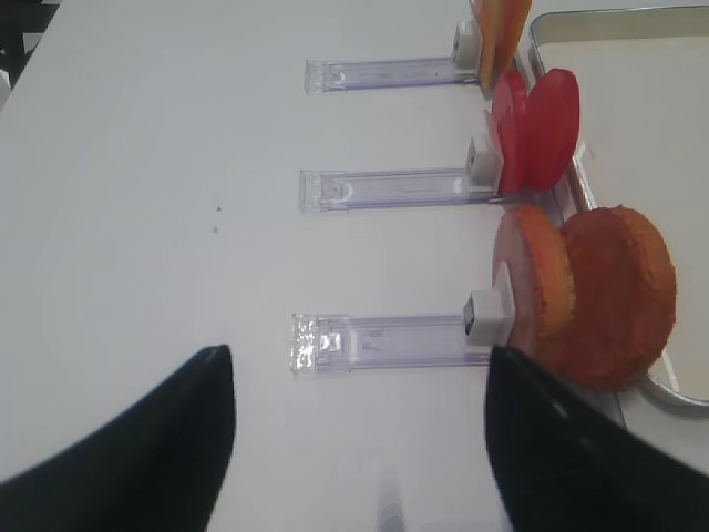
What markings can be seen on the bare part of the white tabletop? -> There are a couple of tiny dark specks on the white surface.
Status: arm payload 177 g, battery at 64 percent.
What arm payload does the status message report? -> The reported arm payload is 177 g.
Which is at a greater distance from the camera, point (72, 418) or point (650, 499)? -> point (72, 418)
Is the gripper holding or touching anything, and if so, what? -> Nothing that can be seen
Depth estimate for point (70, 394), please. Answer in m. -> 0.334
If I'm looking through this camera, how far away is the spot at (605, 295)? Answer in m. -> 0.280
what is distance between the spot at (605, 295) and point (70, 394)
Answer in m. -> 0.314
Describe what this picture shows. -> A gripper's two dark fingers reach over a white table with three clear plastic rails, each ending at a white block beside upright orange, red or brown pieces, next to a cream tray with a metallic-looking rim.
